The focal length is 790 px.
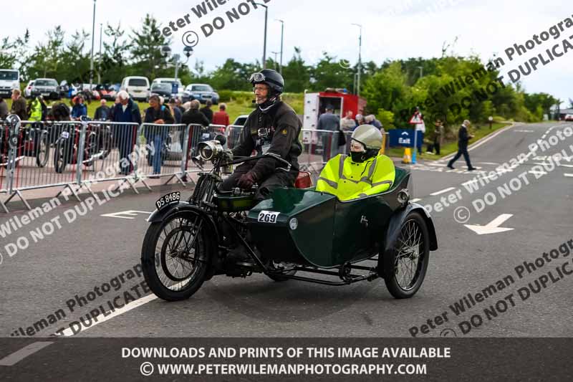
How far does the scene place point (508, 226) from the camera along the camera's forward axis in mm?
12383

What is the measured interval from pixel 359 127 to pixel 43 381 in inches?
145

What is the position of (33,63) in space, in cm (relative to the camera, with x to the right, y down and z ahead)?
(-2207, -1111, 6900)

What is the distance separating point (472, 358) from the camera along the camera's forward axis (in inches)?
196

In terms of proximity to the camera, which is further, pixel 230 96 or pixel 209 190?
pixel 230 96

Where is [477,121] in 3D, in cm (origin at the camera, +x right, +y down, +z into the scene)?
(1518, -552, 6294)

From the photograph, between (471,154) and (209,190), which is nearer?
(209,190)

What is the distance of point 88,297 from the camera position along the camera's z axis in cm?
647

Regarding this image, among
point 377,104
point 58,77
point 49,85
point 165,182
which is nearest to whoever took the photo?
point 165,182

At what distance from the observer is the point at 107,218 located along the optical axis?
11633mm

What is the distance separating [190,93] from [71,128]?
4314cm

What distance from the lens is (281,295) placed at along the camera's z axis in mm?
6723

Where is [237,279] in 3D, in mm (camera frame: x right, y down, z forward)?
(-460, 826, 7422)

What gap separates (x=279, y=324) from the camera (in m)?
5.72

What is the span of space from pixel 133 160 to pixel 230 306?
9.60 m

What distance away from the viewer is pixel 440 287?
7344 millimetres

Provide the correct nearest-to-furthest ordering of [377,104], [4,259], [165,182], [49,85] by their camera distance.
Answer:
[4,259] → [165,182] → [377,104] → [49,85]

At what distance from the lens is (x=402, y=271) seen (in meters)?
6.86

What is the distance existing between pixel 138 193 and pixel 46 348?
10.4m

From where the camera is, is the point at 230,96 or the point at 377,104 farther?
the point at 230,96

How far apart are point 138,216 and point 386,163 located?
608cm

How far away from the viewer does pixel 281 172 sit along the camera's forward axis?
265 inches

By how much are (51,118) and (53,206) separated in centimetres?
838
